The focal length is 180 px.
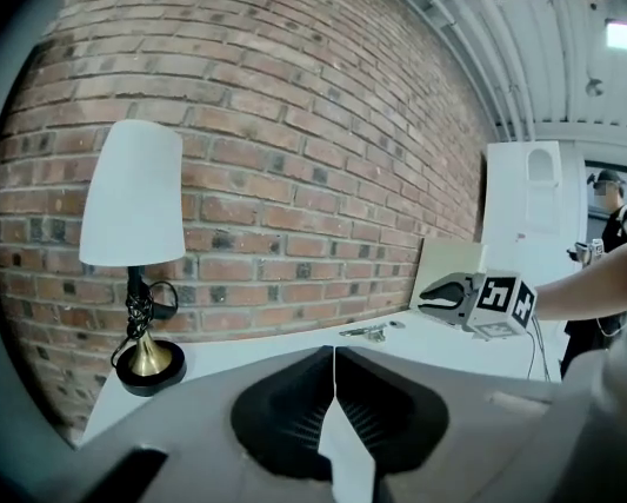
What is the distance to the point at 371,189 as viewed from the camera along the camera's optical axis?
498 millimetres

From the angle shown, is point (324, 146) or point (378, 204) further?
point (378, 204)

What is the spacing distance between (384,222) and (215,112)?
20.93 inches

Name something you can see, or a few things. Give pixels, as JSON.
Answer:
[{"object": "person", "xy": [615, 236]}]

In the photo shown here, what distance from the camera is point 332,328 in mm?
492

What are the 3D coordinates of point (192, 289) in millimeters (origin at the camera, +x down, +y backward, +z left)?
(75, -332, 252)

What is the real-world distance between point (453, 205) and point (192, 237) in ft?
3.687

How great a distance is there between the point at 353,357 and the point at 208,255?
1.144 feet

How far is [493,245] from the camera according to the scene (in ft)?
2.935

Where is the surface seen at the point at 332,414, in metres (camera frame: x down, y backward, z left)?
(0.256, -0.217, -0.023)

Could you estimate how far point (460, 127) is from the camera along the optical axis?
0.754 m

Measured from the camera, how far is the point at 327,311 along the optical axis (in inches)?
19.58

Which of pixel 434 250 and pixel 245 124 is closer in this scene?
pixel 245 124

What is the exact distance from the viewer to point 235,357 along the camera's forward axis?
1.067 ft

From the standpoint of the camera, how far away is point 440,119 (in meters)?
0.637

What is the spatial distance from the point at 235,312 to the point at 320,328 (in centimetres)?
24.6

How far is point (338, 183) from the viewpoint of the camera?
445 millimetres
